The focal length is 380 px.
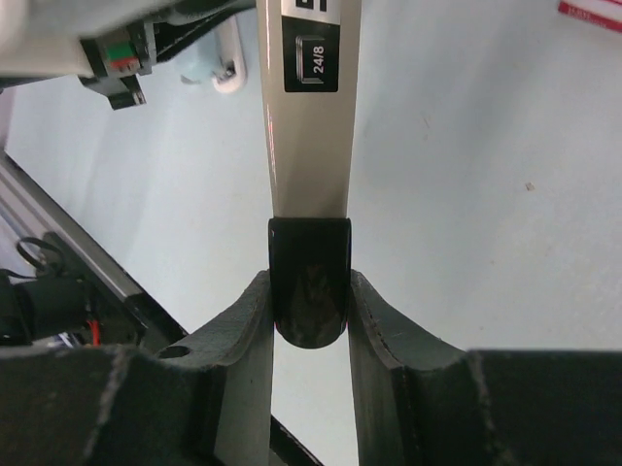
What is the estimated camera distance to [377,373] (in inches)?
2.57

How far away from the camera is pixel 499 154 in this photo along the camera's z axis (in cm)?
21.3

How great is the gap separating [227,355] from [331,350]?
221 millimetres

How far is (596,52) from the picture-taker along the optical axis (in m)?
0.187

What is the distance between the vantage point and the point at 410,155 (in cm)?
23.9

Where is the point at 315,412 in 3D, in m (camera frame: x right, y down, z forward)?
(0.000, 0.136, 0.291)

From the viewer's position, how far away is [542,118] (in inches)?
7.90

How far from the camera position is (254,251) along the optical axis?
1.015ft

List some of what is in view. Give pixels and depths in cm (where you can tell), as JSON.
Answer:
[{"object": "stapler", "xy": [308, 146], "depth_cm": 12.0}, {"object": "pale bluish cylinder", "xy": [216, 58], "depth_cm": 27.2}, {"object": "red-white packet", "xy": [591, 12]}, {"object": "pale tabletop", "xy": [466, 146], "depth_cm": 22.1}]

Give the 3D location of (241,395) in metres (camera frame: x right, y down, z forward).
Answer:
(-0.013, 0.028, 0.065)

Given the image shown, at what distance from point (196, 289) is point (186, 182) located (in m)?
0.099

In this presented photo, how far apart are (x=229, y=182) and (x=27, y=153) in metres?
0.364

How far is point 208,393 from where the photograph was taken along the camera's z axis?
4.9 centimetres

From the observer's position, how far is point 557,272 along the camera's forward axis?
20.3 cm

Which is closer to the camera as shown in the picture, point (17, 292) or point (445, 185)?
point (445, 185)

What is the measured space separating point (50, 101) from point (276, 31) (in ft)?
1.591

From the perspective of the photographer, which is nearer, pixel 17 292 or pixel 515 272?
pixel 515 272

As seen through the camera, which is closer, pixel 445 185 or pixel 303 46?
pixel 303 46
